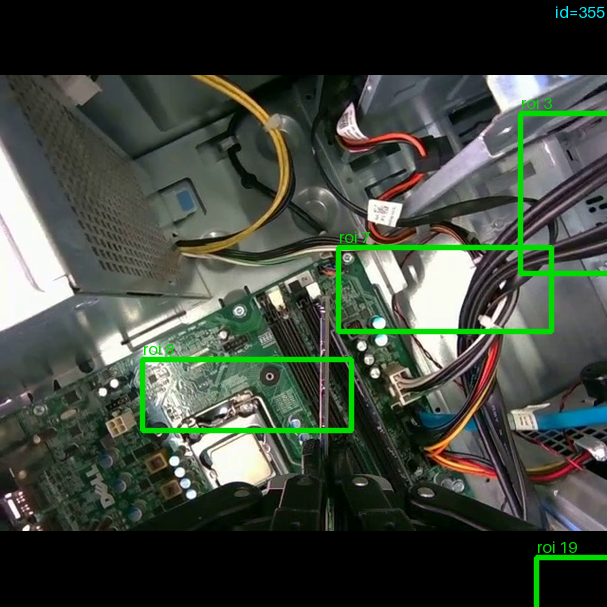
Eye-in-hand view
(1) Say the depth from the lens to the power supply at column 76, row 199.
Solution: around 10.8 cm
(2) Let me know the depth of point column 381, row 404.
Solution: around 23.1 cm
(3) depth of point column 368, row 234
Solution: around 20.5 cm
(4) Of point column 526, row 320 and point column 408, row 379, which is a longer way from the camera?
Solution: point column 526, row 320
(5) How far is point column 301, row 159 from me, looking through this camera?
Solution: around 23.8 cm
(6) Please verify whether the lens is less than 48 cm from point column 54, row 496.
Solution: yes
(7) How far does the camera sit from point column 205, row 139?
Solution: around 23.5 cm
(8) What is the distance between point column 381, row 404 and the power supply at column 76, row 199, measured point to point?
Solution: around 19.1 cm
